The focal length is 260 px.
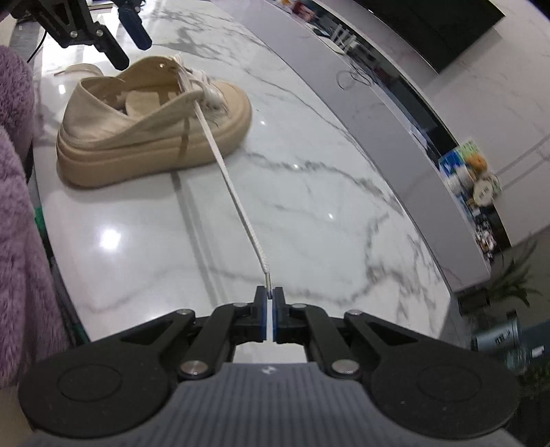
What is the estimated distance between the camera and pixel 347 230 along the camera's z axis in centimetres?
38.4

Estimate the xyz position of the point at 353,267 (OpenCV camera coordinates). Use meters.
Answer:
(0.119, 0.051, 0.355)

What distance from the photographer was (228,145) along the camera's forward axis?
0.973 ft

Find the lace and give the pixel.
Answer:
(237, 203)

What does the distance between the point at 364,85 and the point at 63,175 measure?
1556 mm

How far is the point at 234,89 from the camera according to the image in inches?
11.77

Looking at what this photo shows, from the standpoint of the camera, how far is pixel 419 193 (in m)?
1.341

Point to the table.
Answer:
(309, 206)

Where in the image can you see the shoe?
[151, 124]

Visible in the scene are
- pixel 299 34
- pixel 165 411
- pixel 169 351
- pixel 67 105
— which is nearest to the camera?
pixel 165 411

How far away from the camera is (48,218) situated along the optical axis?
18.0cm

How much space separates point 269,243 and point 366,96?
1.418m

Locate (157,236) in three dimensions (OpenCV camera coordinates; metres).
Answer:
(-0.110, 0.005, 0.236)

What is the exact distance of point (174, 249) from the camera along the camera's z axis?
9.45 inches

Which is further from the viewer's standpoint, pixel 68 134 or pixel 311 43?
pixel 311 43

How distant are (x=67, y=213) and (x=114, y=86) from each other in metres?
0.137

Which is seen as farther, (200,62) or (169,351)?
(200,62)

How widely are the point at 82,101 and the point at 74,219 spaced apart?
0.111 m

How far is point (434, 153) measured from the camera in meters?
1.365

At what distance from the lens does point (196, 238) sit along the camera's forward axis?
25.7cm
